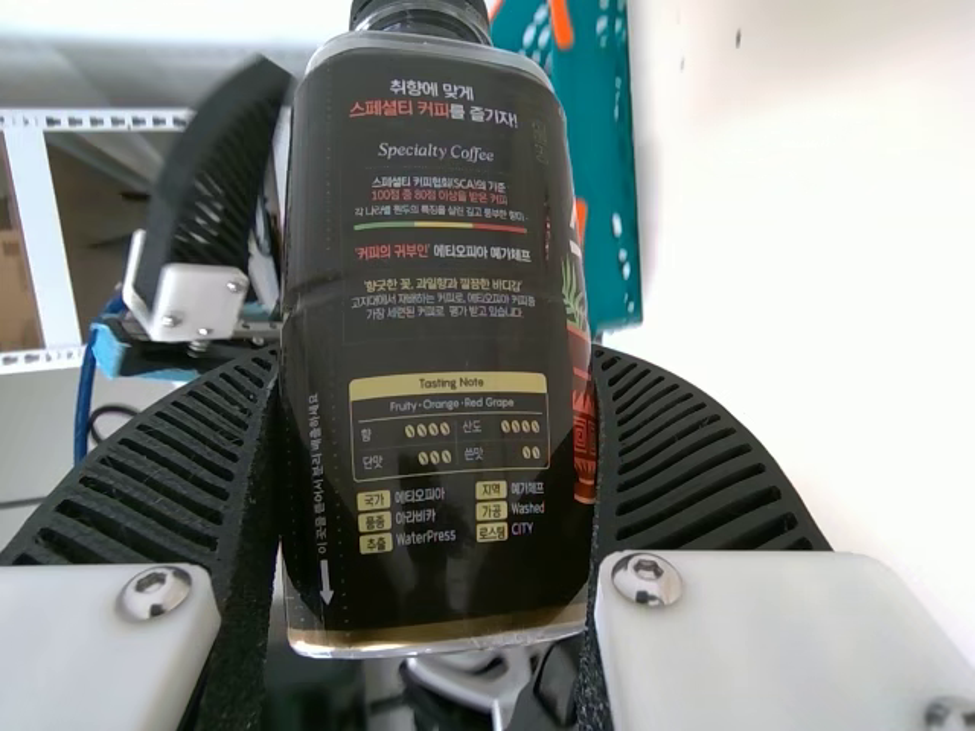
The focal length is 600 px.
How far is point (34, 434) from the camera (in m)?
2.136
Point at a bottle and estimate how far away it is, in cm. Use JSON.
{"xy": [437, 392], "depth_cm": 9.2}
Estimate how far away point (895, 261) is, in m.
0.293
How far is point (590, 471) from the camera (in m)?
0.099
